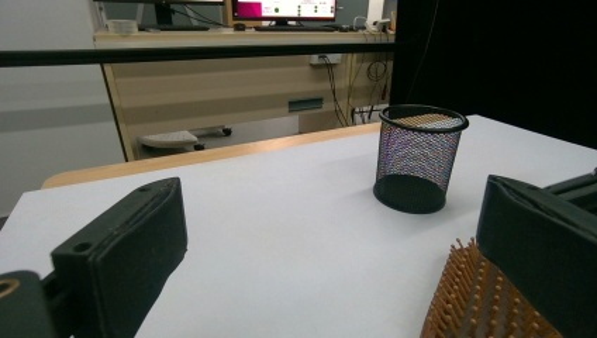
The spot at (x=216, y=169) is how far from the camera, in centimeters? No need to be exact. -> 42 centimeters.
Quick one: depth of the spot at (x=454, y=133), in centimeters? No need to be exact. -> 30 centimeters.
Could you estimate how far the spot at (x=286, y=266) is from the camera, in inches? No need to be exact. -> 10 inches.
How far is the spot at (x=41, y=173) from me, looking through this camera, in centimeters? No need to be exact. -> 117 centimeters.
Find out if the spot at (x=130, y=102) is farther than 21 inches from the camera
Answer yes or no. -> Yes.
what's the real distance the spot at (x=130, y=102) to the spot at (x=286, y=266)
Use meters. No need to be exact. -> 1.27 meters.
